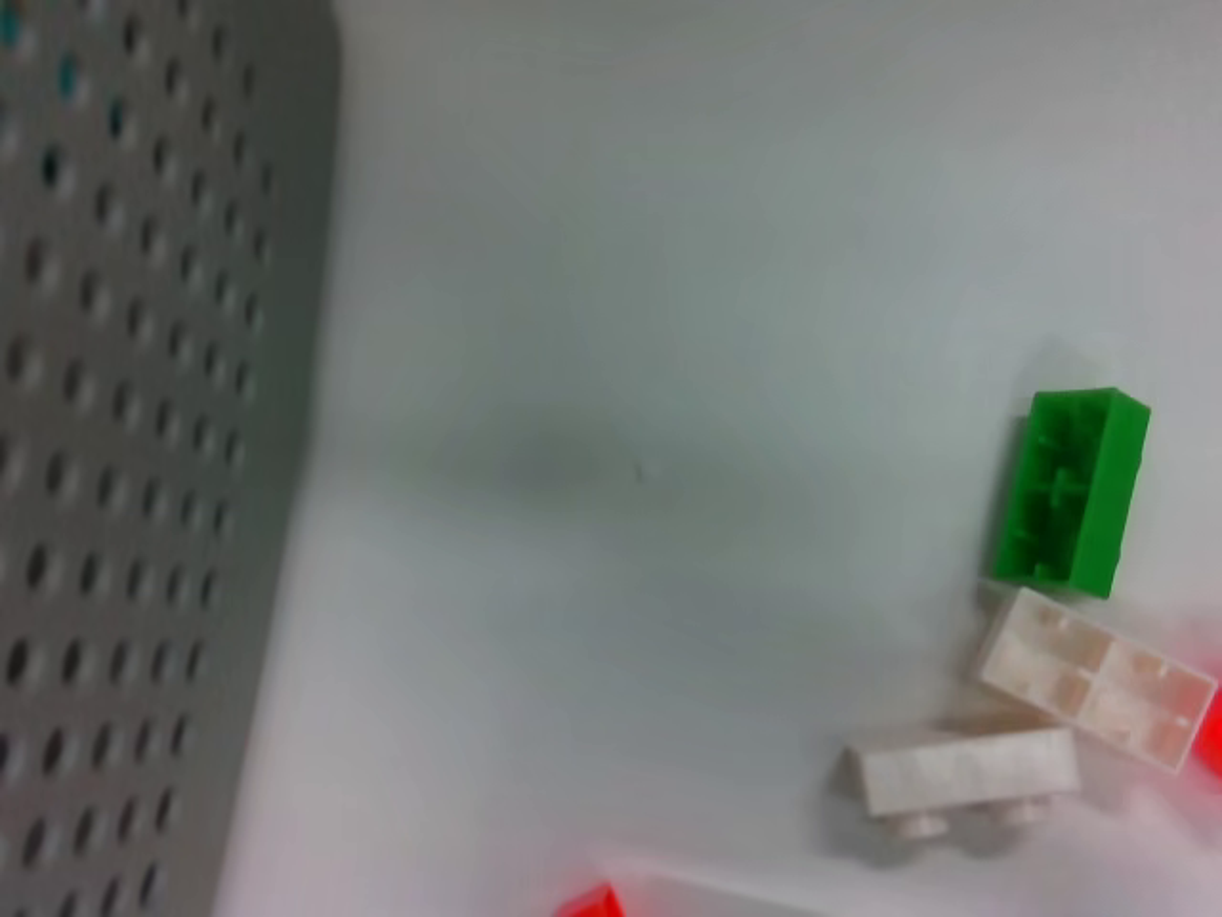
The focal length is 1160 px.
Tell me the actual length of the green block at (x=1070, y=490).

around 0.032 meters

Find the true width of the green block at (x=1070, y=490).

around 0.020 meters

